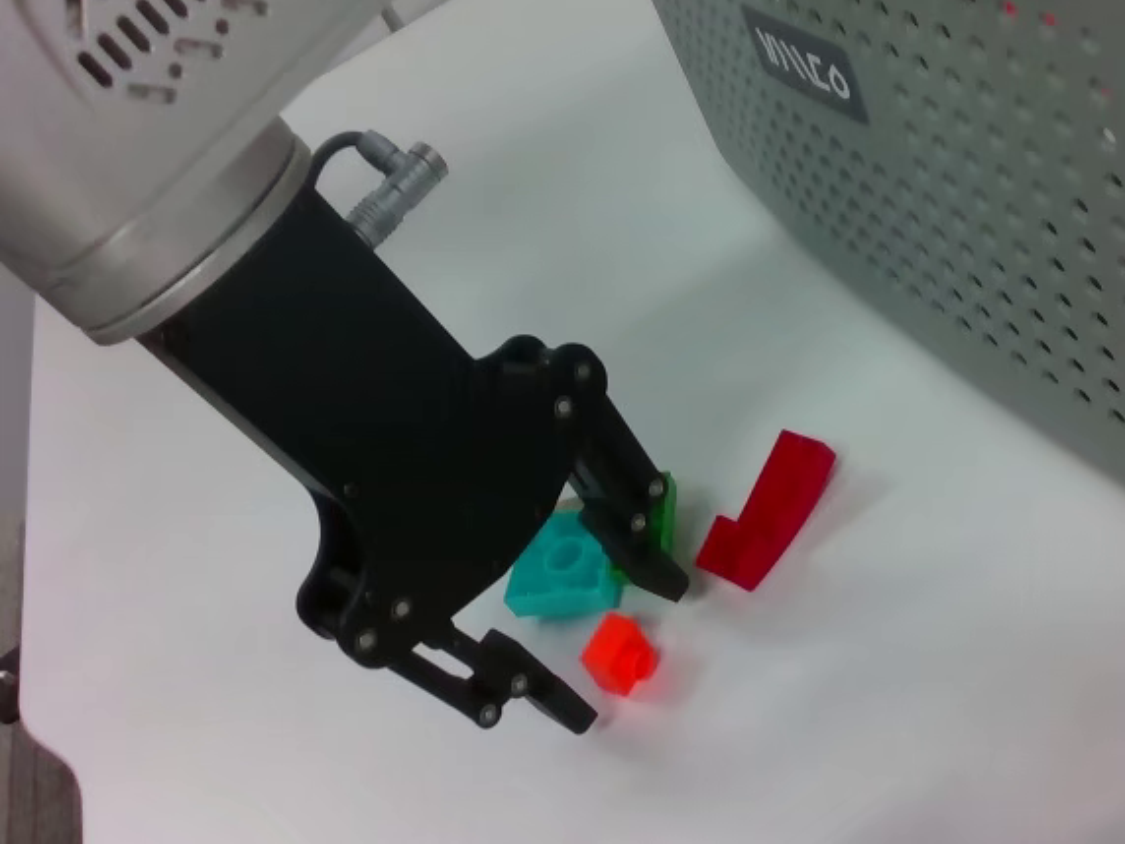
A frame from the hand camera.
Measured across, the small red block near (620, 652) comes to 1.9 cm.
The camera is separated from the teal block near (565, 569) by 34.0 cm.
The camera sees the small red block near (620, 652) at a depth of 31.3 cm.
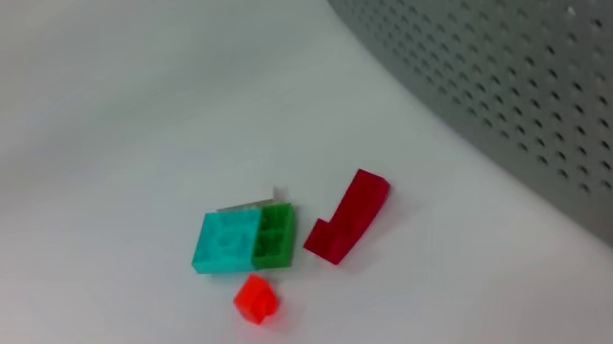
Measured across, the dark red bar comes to 1.7 cm.
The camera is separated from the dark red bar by 32.9 cm.
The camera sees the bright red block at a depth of 31.3 cm.
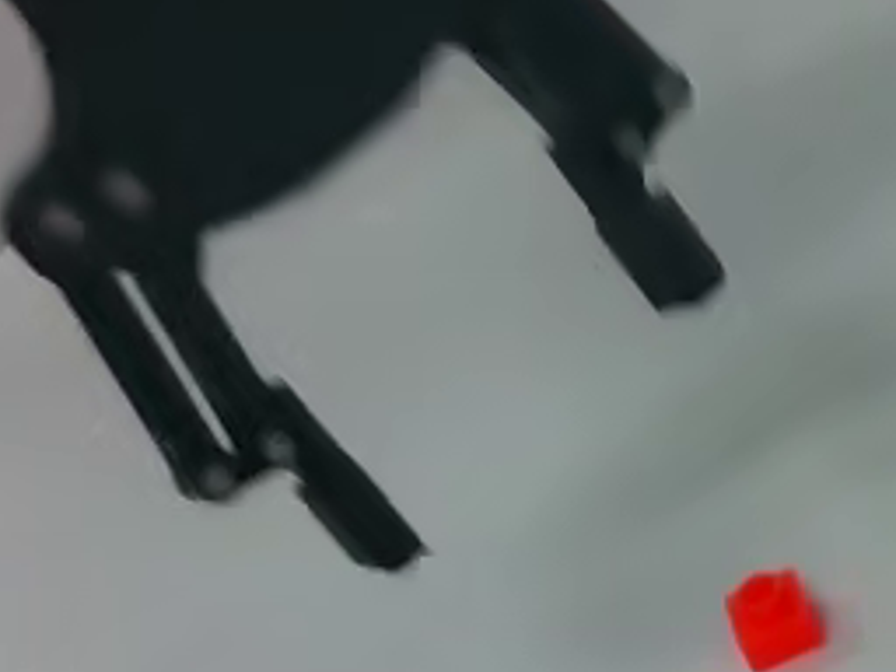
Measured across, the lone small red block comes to 1.8 cm.
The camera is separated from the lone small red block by 40.9 cm.
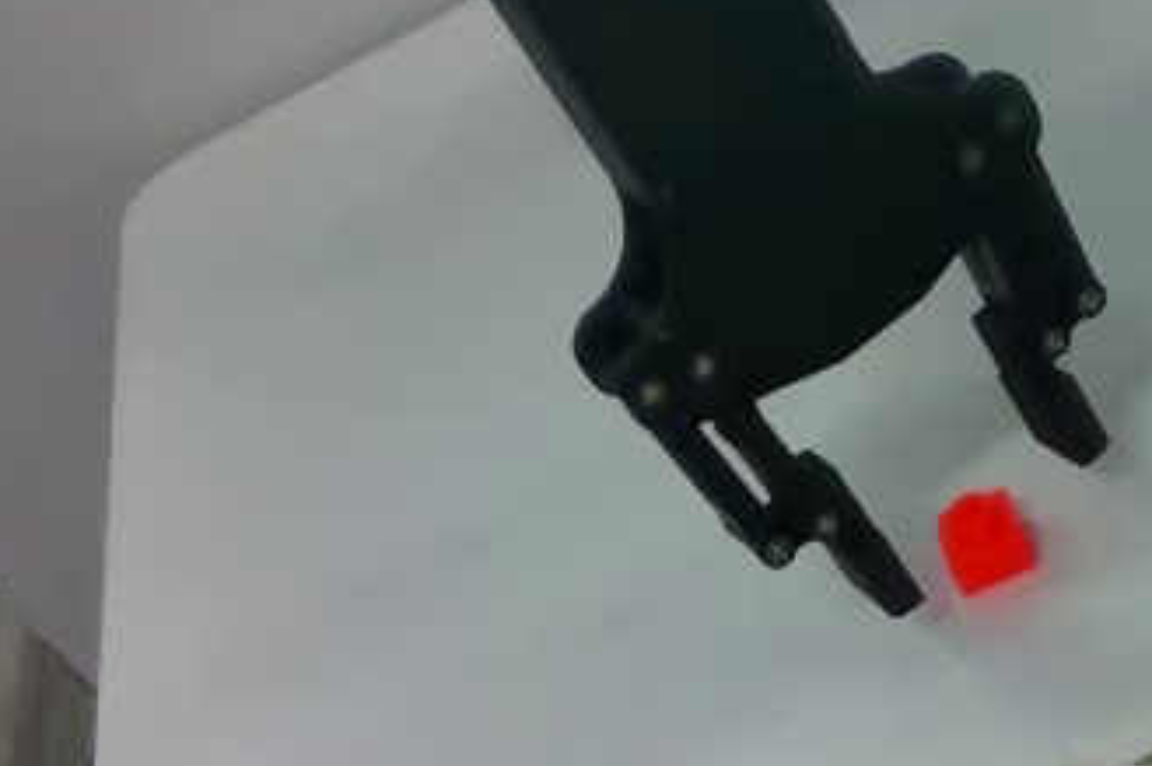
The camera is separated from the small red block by 39.7 cm.
